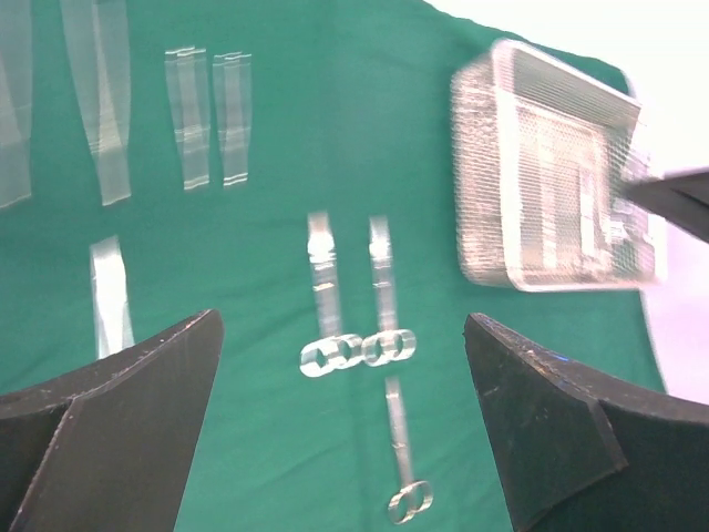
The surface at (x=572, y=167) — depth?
approx. 59.9 centimeters

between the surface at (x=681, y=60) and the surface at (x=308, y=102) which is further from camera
the surface at (x=681, y=60)

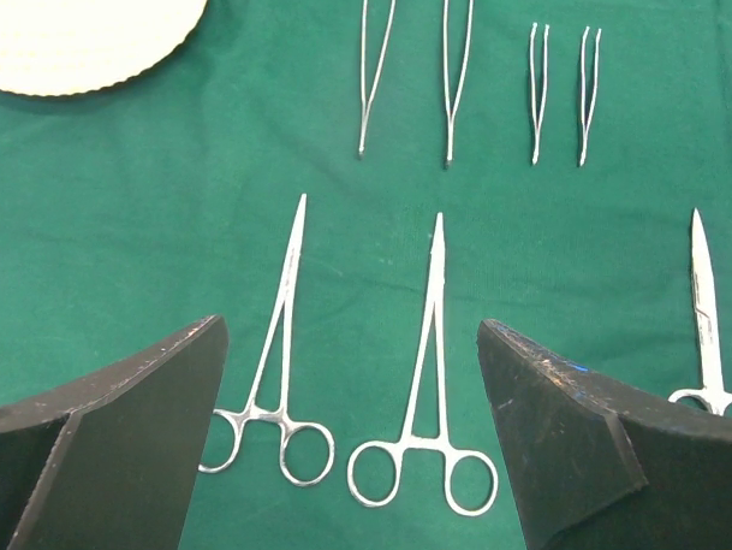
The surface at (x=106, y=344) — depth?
approx. 25.0 centimeters

